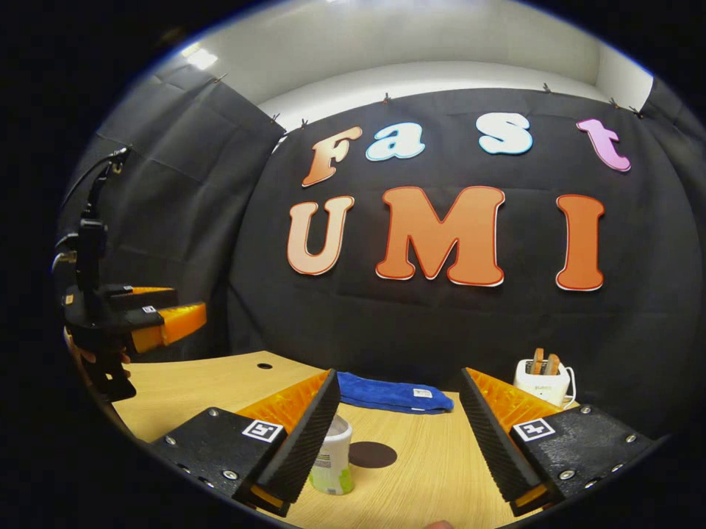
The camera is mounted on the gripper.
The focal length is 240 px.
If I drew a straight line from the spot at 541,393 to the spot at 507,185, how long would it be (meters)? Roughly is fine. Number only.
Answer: 0.58
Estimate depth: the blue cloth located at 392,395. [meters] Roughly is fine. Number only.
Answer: 0.50
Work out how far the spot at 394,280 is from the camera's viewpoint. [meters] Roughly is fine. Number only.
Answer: 0.63
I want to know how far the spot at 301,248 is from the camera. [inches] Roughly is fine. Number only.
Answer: 33
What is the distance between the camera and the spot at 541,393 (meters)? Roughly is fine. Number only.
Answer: 0.26
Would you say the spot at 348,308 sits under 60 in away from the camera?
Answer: yes
